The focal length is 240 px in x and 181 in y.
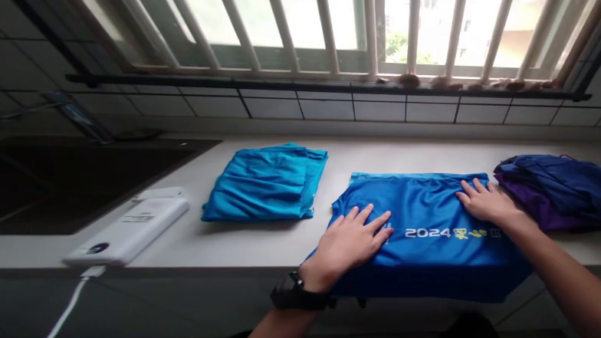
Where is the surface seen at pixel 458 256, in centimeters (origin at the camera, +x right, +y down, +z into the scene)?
(21.7, 17.3, 29.7)

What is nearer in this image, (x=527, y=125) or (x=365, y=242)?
(x=365, y=242)

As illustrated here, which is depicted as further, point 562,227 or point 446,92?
point 446,92

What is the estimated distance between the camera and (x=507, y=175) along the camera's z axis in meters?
0.38

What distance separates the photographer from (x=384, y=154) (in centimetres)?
68.2

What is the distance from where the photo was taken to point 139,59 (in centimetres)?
80.6

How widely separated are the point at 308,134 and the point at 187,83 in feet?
1.06

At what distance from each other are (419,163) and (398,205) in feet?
0.87

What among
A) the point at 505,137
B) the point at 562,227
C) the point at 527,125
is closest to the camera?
the point at 562,227

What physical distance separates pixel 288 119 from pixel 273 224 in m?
0.46

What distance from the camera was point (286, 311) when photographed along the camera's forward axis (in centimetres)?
27.6

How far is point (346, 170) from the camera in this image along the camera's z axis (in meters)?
0.65

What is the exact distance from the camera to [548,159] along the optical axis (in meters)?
0.34

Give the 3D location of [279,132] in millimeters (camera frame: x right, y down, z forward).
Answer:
(-54, -150, 846)

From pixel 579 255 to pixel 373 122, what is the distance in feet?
2.08

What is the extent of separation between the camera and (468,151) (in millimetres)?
598

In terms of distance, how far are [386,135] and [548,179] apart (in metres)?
0.50

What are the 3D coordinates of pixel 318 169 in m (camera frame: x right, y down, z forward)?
(0.035, 0.002, 0.533)

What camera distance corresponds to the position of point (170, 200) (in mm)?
552

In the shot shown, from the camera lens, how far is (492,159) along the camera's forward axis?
54.3cm

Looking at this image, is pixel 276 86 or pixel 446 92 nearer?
pixel 446 92

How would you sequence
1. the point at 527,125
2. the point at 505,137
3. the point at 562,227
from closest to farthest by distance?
1. the point at 562,227
2. the point at 527,125
3. the point at 505,137

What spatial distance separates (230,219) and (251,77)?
0.49 metres
